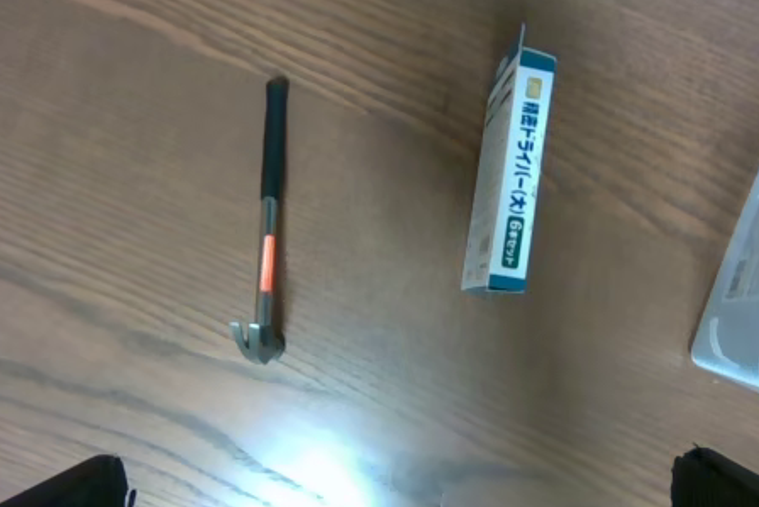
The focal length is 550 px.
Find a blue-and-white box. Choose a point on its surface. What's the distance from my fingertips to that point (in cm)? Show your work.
Where the fingertips would meet: pixel (396, 476), depth ≈ 9.5 cm
Blue-and-white box: pixel (512, 168), depth ≈ 29.9 cm
Forward = object depth - fingertip depth = 29.9 - 9.5 = 20.4 cm
Right of the fingertips ≈ 6.1 cm
Down from the fingertips ≈ -9.5 cm
Straight-line distance = sqrt(forward^2 + right^2 + down^2) = sqrt(20.4^2 + 6.1^2 + (-9.5)^2) = 23.3 cm
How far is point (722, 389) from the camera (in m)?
0.374
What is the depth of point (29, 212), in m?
0.364
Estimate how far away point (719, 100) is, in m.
0.384
